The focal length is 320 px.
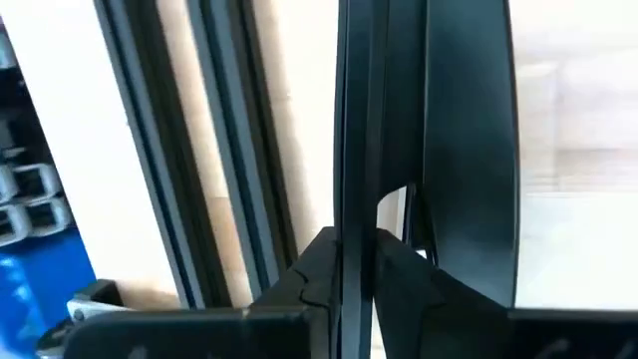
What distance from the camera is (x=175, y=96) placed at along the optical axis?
163 millimetres

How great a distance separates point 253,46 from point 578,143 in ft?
0.446

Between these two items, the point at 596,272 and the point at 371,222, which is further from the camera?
the point at 596,272

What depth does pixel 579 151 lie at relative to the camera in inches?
4.57

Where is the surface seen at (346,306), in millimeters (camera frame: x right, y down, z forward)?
(6, 32, 84)

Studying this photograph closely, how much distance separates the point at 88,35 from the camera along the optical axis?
0.167 metres

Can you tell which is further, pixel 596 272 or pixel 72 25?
pixel 72 25

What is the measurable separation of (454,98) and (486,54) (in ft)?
0.049

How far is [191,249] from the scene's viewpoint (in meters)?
0.177

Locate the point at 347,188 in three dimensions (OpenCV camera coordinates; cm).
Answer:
(0.6, 0.1, 7.9)

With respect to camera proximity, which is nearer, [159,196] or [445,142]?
[445,142]

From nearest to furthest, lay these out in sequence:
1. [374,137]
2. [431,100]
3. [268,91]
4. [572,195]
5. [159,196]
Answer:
[374,137]
[431,100]
[572,195]
[268,91]
[159,196]

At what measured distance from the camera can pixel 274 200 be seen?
0.535 feet

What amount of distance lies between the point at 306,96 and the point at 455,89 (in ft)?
0.230

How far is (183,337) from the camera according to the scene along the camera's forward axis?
0.119 ft

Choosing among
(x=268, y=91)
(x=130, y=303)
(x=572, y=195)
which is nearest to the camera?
(x=572, y=195)

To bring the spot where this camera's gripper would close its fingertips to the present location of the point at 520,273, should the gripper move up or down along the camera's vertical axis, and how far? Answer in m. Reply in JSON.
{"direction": "down", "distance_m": 0.020}

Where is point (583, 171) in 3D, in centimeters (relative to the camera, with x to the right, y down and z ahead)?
(9.7, -0.4, 11.8)

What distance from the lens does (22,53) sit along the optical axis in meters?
0.198

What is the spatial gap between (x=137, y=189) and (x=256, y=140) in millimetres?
92

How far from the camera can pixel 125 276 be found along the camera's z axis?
228 millimetres

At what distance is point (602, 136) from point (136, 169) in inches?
8.53

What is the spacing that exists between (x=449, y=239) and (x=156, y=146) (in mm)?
145

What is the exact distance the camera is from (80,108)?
18.9 centimetres

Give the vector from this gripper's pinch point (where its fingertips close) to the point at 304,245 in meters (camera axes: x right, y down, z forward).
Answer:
(-0.019, 0.015, 0.065)

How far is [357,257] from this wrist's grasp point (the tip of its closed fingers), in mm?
28

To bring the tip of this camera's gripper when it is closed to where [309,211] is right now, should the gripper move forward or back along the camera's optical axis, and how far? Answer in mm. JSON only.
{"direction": "forward", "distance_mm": 58}
